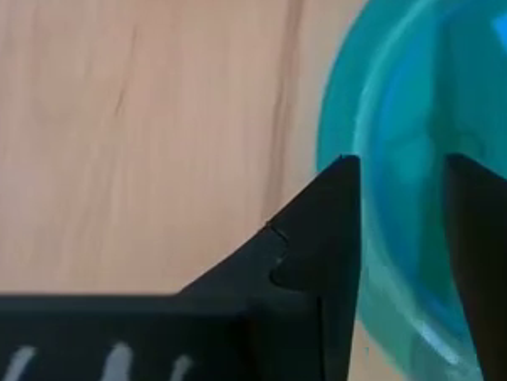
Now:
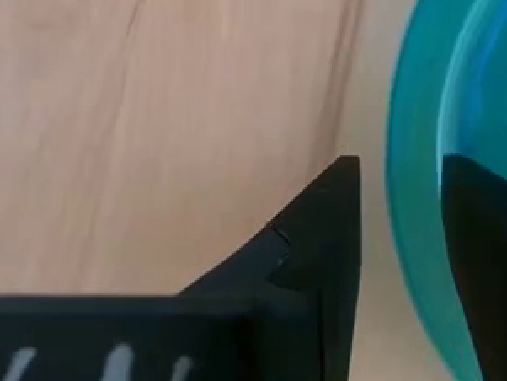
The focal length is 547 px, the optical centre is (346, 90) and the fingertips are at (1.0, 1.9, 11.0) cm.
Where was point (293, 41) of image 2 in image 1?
[242, 116]
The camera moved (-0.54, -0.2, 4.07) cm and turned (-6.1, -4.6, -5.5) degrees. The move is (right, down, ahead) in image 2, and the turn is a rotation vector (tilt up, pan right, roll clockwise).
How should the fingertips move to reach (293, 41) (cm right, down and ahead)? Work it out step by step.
Same point in image 1: (242, 116)
Lens distortion: small
With the camera's turn undone = (242, 116) rotated by (6.1, 4.6, 5.5) degrees = (288, 50)
Shift in y = 50 − 41 = 9 px, too small to triangulate
Depth by eye ≈ 11.8 cm
Right of the camera = (x − centre x) × depth / focal length = (293 − 346) × 11.8 / 547 = -1.1 cm
Down from the camera = (y − centre y) × depth / focal length = (41 − 90) × 11.8 / 547 = -1.1 cm
From the fingertips = (right, down, depth) − fingertips = (-1.1, -1.1, 11.8) − (1.0, 1.9, 11.0) = (-2.1, -3.0, 0.8) cm
Is that point where the fingertips would close? no
